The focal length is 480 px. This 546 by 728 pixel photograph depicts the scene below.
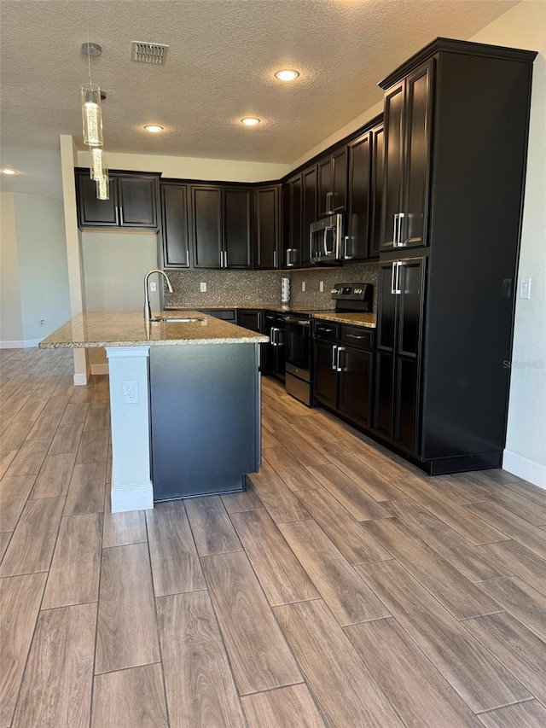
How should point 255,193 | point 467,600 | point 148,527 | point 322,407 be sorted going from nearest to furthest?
point 467,600 < point 148,527 < point 322,407 < point 255,193

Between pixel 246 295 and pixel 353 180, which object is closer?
pixel 353 180

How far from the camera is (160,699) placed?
1345 mm

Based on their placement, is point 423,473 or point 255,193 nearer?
point 423,473

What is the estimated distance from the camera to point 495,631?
1.62 meters

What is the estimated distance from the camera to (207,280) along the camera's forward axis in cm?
634

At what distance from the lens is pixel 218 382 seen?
2609 millimetres

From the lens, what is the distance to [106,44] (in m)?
3.17

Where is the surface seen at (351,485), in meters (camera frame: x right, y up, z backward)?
(0.46, -0.71, -2.81)

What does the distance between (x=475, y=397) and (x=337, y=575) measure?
1544 mm

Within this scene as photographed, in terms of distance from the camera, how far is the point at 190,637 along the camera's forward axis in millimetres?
1586

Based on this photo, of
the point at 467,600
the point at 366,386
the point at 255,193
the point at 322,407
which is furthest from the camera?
the point at 255,193

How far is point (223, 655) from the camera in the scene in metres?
1.51

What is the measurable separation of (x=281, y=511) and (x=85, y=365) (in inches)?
148

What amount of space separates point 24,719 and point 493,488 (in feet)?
8.03

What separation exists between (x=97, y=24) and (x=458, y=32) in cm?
226

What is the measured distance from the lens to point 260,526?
2336mm

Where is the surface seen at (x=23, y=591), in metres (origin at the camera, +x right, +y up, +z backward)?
(-0.95, -0.86, -1.83)

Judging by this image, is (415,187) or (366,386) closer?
(415,187)

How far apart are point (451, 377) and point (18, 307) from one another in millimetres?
7914

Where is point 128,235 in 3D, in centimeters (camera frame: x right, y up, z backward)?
(-177, 158, -591)

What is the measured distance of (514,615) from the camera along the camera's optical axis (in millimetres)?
1694

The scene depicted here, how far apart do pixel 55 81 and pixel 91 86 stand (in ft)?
4.89
